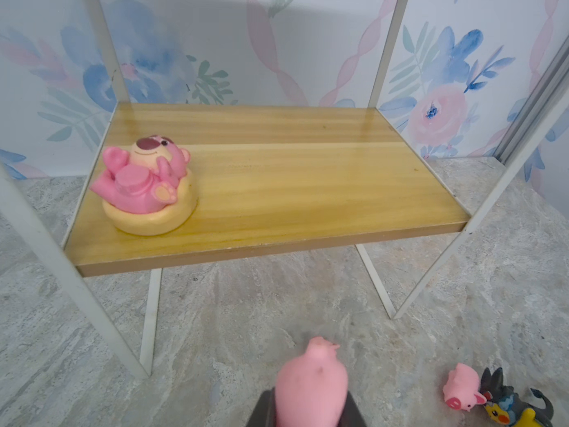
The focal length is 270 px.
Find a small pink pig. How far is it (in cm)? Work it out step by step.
Pixel: (462, 387)
Opposite edges: (443, 392), (480, 382)
Apparent size = sqrt((480 - 443)^2 + (392 - 382)^2) = 38 px
Real size: about 3.8 cm
Depth = focal length * real size / apparent size = 270 * 3.8 / 38 = 27.0 cm
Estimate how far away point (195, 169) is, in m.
0.222
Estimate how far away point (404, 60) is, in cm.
49.5
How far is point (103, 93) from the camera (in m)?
0.399
